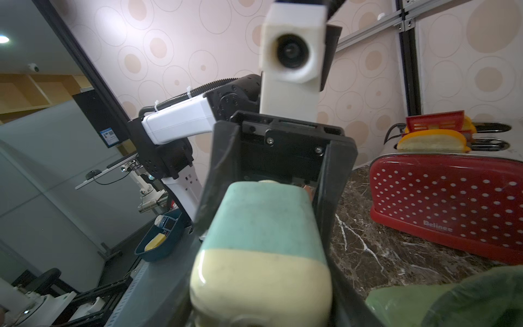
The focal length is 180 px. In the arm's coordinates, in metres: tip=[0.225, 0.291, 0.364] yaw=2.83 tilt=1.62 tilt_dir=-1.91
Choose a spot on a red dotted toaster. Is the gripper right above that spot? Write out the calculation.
Red dotted toaster: pixel (446, 204)
Spot straight below the gripper: (261, 267)
Gap right in the image ≈ 0.280 m
Gap up in the image ≈ 0.217 m
Image right, in the arm's axes = (cos(yaw), sin(yaw)) = (cos(2.83), sin(2.83)) = (-0.952, 0.307)
Image up, in the arm's axes = (-sin(yaw), cos(yaw)) = (-0.307, -0.952)
Move = gap right · image right + gap up · image up = 0.280 · (-0.952, 0.307) + 0.217 · (-0.307, -0.952) = (-0.333, -0.121) m
Target = tip + move = (0.225, 0.291) + (-0.333, -0.121) = (-0.108, 0.170) m
Distance to move = √((-0.333)² + (-0.121)²) = 0.354 m
Lined up (within 0.02 m)? 0.354 ≥ 0.02, so no
